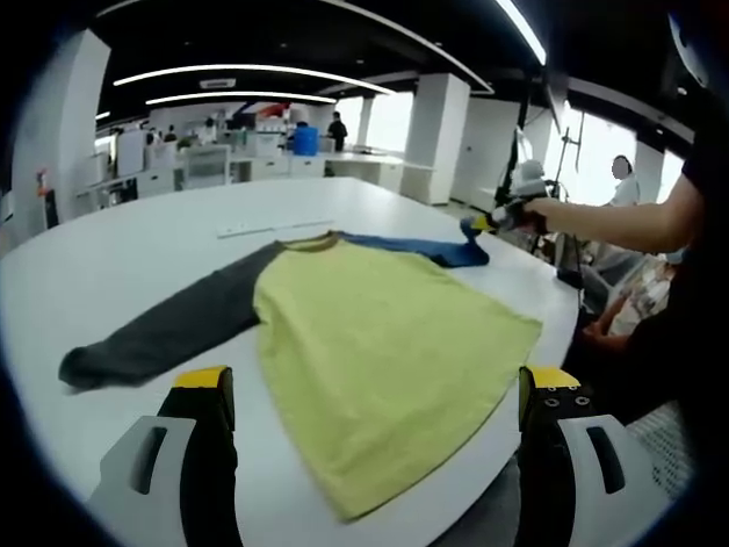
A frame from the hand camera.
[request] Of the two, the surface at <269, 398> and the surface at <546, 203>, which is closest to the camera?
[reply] the surface at <269, 398>
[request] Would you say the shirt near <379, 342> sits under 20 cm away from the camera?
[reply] nope
